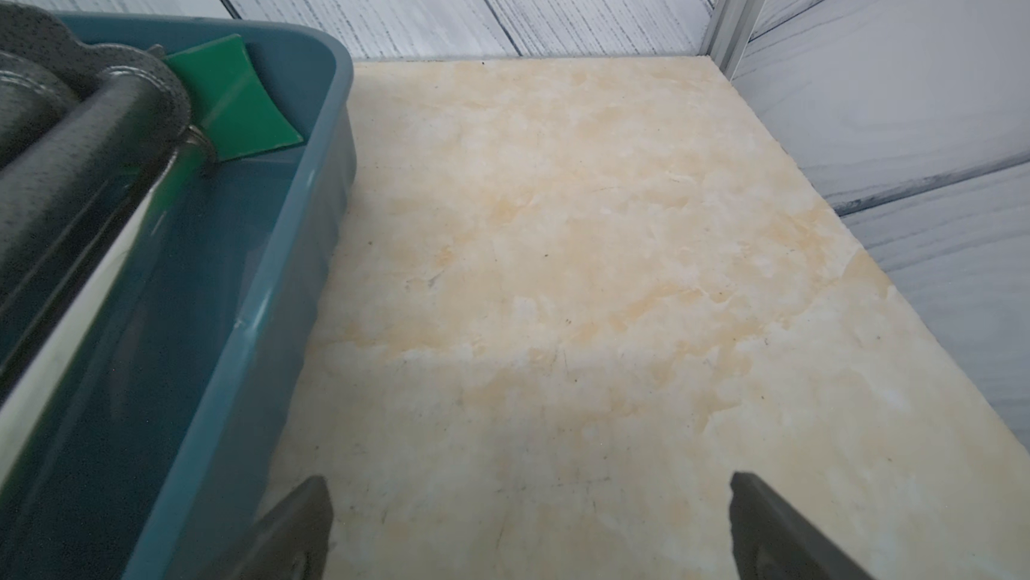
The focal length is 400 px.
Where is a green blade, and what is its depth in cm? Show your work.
Pixel: (233, 107)
Endpoints: (195, 124), (261, 82)
Size in pixels = √((261 - 195)² + (124 - 82)²) = 78 px
Physical size ≈ 4.5 cm
Depth = focal length · physical size / size in pixels = 400 · 4.5 / 78 = 23.1 cm
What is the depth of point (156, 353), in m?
0.175
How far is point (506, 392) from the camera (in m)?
0.178
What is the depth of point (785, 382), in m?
0.192
